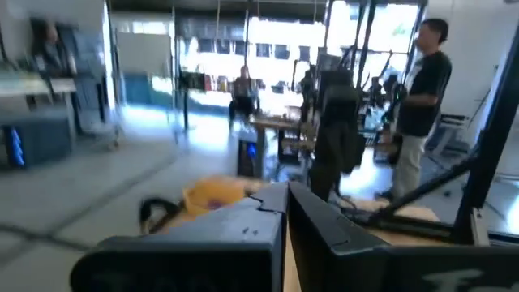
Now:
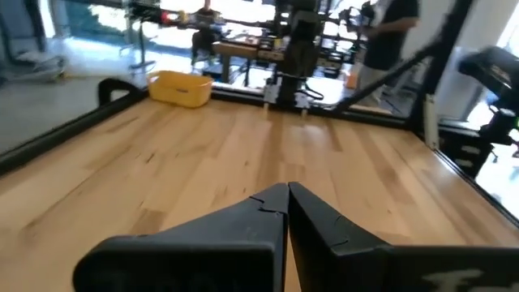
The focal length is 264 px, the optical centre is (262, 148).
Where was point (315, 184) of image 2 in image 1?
out of view
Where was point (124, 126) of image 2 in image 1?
hidden
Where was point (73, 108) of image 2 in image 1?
[123, 175]
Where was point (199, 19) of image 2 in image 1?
[237, 89]
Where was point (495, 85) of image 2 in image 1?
out of view
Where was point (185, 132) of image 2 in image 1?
hidden
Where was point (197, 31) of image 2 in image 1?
[234, 99]
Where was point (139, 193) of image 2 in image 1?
out of view
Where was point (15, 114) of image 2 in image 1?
[76, 183]
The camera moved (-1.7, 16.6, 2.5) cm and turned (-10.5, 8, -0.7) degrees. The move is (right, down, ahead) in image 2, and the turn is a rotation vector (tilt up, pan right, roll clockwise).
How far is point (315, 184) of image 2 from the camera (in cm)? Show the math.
Same point in image 1: out of view, so can't triangulate
Depth by eye ≈ 42.5 cm
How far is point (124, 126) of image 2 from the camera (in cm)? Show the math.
Same point in image 1: hidden, so can't triangulate
Depth by eye ≈ 51.5 cm
